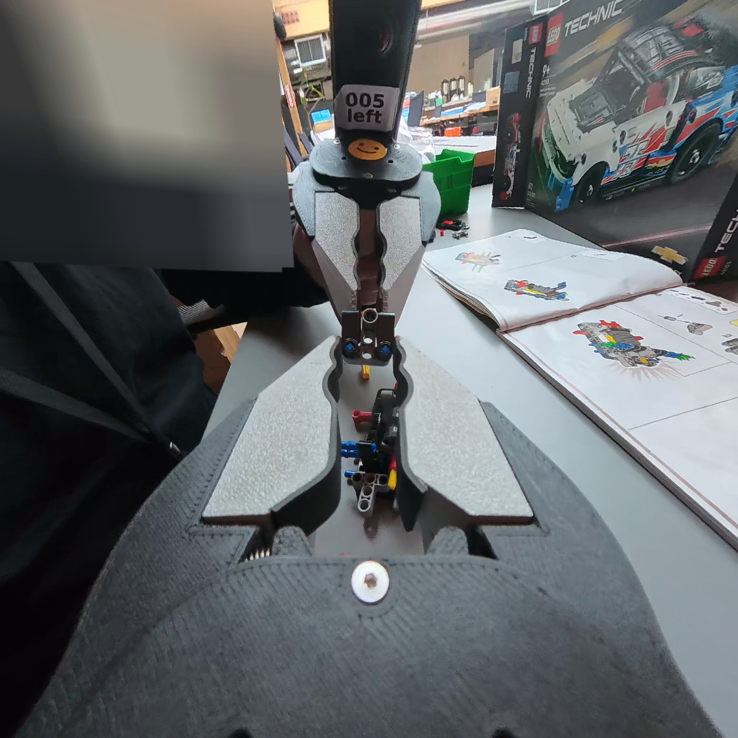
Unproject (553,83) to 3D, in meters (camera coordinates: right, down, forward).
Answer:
(0.275, -0.425, 0.461)

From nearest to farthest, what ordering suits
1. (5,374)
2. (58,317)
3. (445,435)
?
1. (445,435)
2. (5,374)
3. (58,317)

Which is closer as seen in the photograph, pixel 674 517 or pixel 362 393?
pixel 674 517

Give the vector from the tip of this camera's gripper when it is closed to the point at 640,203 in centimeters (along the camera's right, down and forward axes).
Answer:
(30.5, -17.1, 19.4)

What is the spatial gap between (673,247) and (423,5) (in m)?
7.41

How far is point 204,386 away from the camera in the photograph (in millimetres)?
353

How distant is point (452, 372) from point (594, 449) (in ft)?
0.37

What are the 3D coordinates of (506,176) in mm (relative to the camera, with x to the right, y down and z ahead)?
(267, -374, 601)

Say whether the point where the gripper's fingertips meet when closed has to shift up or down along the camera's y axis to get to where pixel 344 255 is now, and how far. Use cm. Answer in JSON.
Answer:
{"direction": "up", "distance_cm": 4.6}

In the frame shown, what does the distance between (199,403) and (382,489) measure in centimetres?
23.4

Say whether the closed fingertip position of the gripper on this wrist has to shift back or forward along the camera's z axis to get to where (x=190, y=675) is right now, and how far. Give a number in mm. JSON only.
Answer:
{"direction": "back", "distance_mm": 112}

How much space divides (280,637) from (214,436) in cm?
5.1

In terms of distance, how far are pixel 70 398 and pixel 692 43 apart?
0.58 metres

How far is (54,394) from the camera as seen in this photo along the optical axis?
197 millimetres

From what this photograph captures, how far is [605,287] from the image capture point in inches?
12.23

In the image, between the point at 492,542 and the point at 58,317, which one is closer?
the point at 492,542

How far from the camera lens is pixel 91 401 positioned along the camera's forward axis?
0.23 metres

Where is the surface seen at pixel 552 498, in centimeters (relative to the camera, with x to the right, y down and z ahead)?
(4.0, 2.8, 6.7)

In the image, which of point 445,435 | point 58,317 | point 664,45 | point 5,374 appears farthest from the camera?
point 664,45

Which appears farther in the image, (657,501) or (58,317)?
(58,317)

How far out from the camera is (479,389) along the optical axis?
0.816 ft

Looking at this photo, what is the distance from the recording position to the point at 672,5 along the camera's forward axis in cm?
28.4

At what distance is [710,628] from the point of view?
12.4 cm

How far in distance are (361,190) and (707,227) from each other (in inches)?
12.64

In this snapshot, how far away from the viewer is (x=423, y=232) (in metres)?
0.18

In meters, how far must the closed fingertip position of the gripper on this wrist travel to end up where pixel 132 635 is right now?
0.12

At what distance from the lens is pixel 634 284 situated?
12.07 inches
